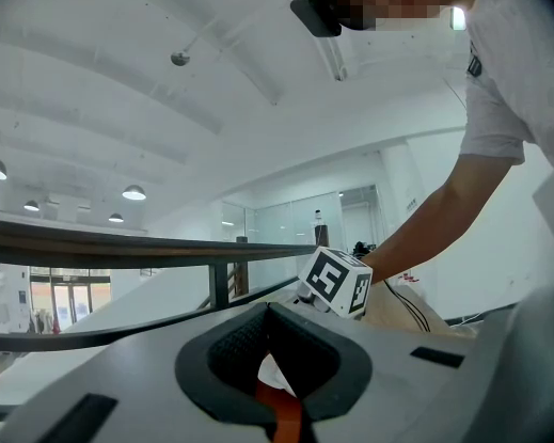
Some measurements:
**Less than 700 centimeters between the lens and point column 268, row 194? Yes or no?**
Yes

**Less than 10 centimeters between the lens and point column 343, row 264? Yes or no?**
No

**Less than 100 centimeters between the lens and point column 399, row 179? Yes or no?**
No

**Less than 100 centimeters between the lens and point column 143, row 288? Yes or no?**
No

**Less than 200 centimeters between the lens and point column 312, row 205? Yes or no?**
No

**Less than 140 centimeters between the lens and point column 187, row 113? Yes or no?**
No

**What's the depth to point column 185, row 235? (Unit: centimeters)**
It's roughly 426 centimeters from the lens.

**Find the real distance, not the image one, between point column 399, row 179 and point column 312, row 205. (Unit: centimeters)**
roughly 233 centimeters

